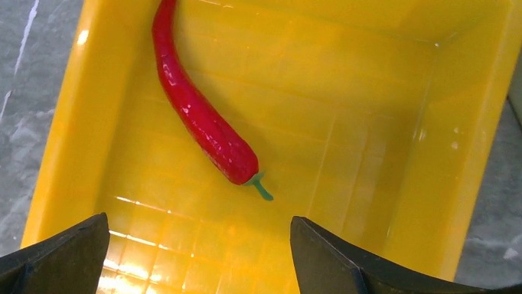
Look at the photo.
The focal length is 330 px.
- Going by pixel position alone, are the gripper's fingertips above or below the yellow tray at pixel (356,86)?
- In the image, the gripper's fingertips are below the yellow tray at pixel (356,86).
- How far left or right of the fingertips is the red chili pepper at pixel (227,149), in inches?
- It comes to 0.6 inches right.
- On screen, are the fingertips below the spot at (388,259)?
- No.
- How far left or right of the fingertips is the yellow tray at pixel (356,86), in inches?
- It comes to 4.4 inches right.
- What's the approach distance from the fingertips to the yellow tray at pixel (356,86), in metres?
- Estimated 0.129 metres.
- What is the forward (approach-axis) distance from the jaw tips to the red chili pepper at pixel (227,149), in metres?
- 0.078 metres in the pointing direction.
